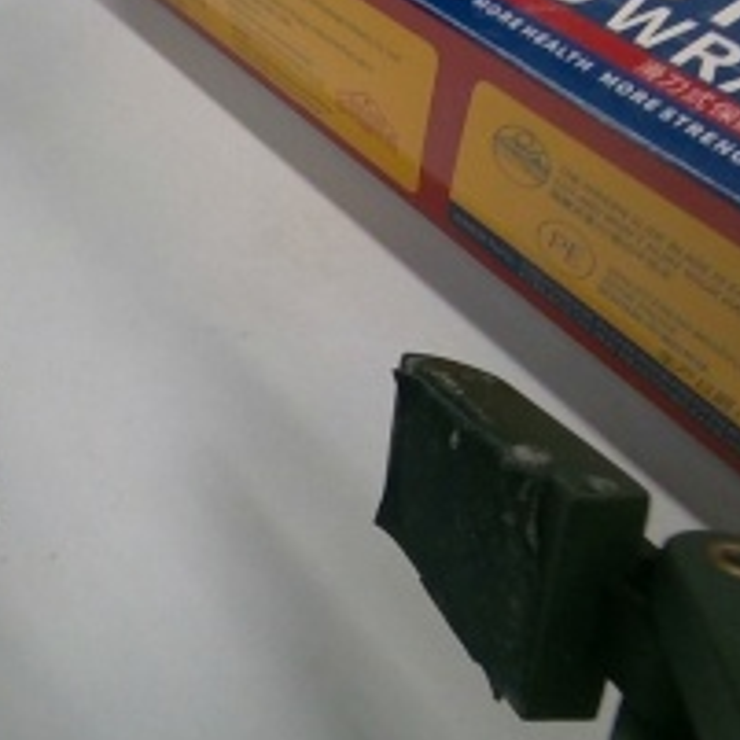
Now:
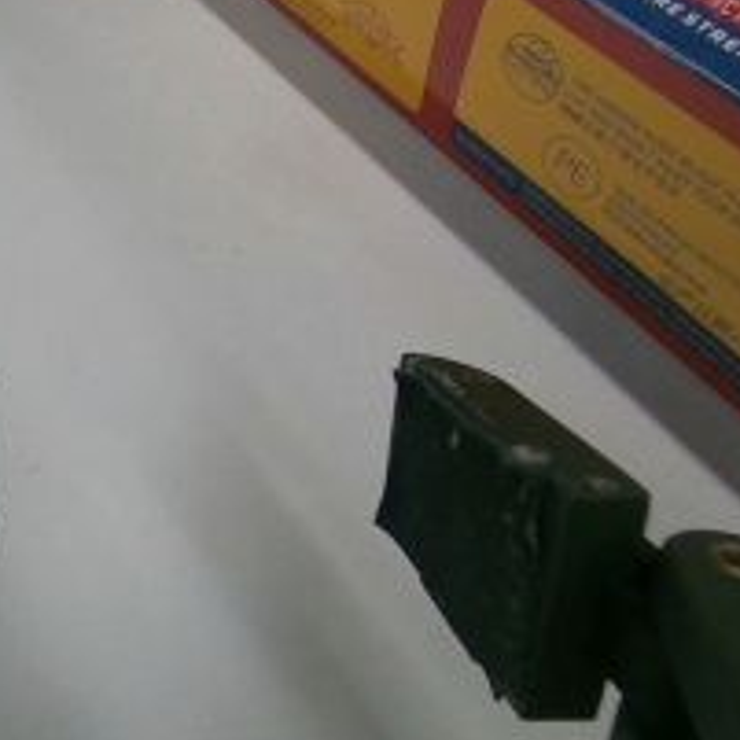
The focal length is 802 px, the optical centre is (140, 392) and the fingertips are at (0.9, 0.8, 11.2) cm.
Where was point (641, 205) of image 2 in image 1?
[635, 285]
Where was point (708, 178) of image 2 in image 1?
[696, 262]
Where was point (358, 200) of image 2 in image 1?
[362, 280]
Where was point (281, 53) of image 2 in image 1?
[282, 138]
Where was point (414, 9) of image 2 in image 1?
[405, 100]
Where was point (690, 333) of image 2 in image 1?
[693, 407]
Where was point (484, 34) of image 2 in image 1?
[472, 125]
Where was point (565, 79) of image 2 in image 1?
[552, 167]
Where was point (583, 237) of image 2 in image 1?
[583, 314]
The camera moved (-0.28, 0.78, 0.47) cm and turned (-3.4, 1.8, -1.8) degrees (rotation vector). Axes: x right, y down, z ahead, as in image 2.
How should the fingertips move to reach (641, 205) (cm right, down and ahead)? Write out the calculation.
In image 1: (635, 285)
Lens distortion: small
Without the rotation = (635, 285) rotated by (3.4, -1.8, 1.8) degrees = (609, 254)
Parallax in y = 254 - 205 = 49 px
Pixels from centre = 254 - 392 = -138 px
Depth = (focal length · move down - pixels from centre · move ahead) / parallax = (802 · 0.78 - (-138) · 0.47) / 49 = (625.56 - (-64.86)) / 49 = 690.42 / 49 = 14.1 cm
Right of the camera = (x - centre x) · depth / focal length = (641 - 140) · 14.1 / 802 = 8.8 cm
Down from the camera = (y - centre y) · depth / focal length = (205 - 392) · 14.1 / 802 = -3.3 cm
From the fingertips = (right, down, depth) - fingertips = (8.8, -3.3, 14.1) - (0.9, 0.8, 11.2) = (7.9, -4.1, 2.9) cm
Between the fingers? no
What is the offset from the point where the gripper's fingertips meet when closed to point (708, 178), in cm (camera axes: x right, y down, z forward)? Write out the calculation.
In image 1: (696, 262)
Lens distortion: small
Without the rotation = (696, 262) rotated by (3.4, -1.8, 1.8) degrees = (670, 233)
Parallax in y = 233 - 178 = 55 px
Pixels from centre = 233 - 392 = -159 px
Depth = (focal length · move down - pixels from centre · move ahead) / parallax = (802 · 0.78 - (-159) · 0.47) / 55 = (625.56 - (-74.73)) / 55 = 700.29 / 55 = 12.7 cm
Right of the camera = (x - centre x) · depth / focal length = (708 - 140) · 12.7 / 802 = 9.0 cm
Down from the camera = (y - centre y) · depth / focal length = (178 - 392) · 12.7 / 802 = -3.4 cm
From the fingertips = (right, down, depth) - fingertips = (9.0, -3.4, 12.7) - (0.9, 0.8, 11.2) = (8.1, -4.2, 1.5) cm
Between the fingers? no
